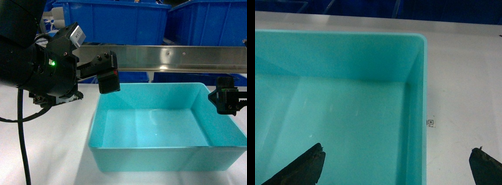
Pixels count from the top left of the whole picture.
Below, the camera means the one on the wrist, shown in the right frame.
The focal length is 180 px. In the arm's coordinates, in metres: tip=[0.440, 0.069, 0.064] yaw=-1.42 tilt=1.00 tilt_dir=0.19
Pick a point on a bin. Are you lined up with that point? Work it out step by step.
Bin: at (424, 132)
Spot straight below the gripper: (394, 178)
Gap right in the image ≈ 0.028 m
Gap up in the image ≈ 0.029 m
Image right, in the arm's axes = (cos(yaw), sin(yaw)) = (cos(-1.42), sin(-1.42)) = (0.150, -0.989)
Image up, in the arm's axes = (-sin(yaw), cos(yaw)) = (0.989, 0.150)
Move = gap right × image right + gap up × image up = 0.028 × (0.150, -0.989) + 0.029 × (0.989, 0.150) = (0.033, -0.023) m
Goal = tip + move = (0.440, 0.069) + (0.033, -0.023) = (0.473, 0.046) m
Length of the move = √(0.033² + (-0.023)²) = 0.040 m
Lined up (within 0.02 m)? 0.040 ≥ 0.02, so no
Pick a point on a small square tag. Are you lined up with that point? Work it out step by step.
Small square tag: at (430, 123)
Spot straight below the gripper: (394, 178)
Gap right in the image ≈ 0.057 m
Gap up in the image ≈ 0.079 m
Image right, in the arm's axes = (cos(yaw), sin(yaw)) = (cos(-1.42), sin(-1.42)) = (0.150, -0.989)
Image up, in the arm's axes = (-sin(yaw), cos(yaw)) = (0.989, 0.150)
Move = gap right × image right + gap up × image up = 0.057 × (0.150, -0.989) + 0.079 × (0.989, 0.150) = (0.087, -0.045) m
Goal = tip + move = (0.440, 0.069) + (0.087, -0.045) = (0.527, 0.024) m
Length of the move = √(0.087² + (-0.045)²) = 0.098 m
Lined up (within 0.02 m)? 0.098 ≥ 0.02, so no
